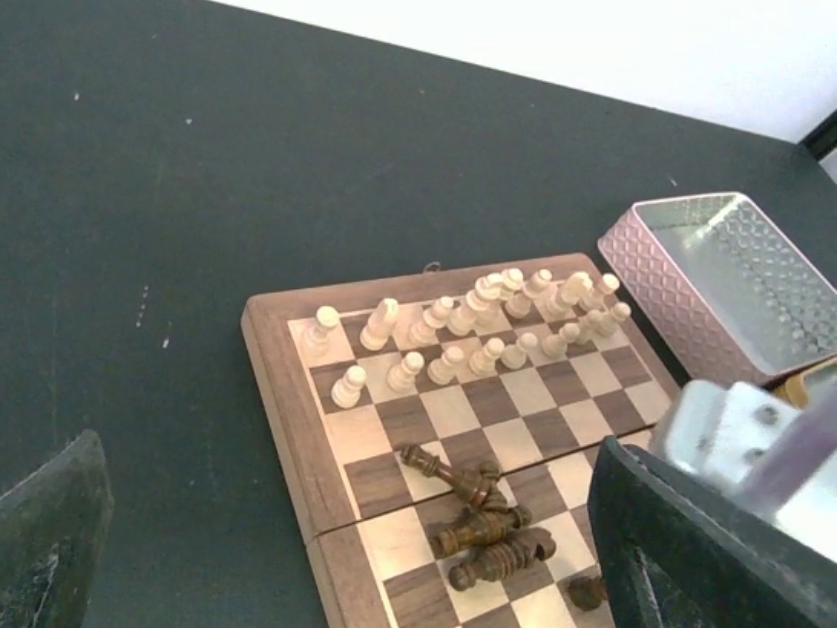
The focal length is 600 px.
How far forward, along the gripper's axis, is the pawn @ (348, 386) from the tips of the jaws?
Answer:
approximately 7.7 in
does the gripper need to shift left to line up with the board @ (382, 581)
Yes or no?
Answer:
no
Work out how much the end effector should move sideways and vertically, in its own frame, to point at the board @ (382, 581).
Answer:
right 0.5 in and down 7.5 in
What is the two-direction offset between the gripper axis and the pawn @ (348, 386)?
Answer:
left 0.1 in and down 5.1 in
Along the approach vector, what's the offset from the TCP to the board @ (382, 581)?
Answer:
approximately 4.8 in
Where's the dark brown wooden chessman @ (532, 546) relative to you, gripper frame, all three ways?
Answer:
right 3.6 in, down 7.4 in and forward 5.6 in
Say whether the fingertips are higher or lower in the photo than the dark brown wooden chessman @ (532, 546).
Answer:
higher
